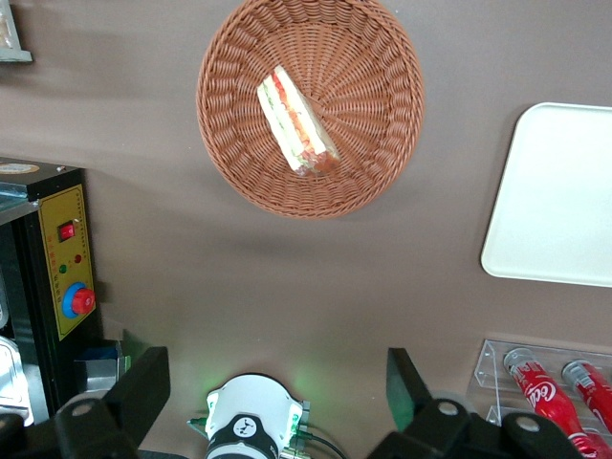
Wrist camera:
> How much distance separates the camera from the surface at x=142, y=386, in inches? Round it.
5 inches
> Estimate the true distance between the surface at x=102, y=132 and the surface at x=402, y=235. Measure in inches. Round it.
19 inches
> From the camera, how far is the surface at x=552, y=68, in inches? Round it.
19 inches
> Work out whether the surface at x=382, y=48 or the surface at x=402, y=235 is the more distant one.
the surface at x=402, y=235
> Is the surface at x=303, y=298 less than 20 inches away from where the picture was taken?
no
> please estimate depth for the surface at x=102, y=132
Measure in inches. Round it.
22 inches
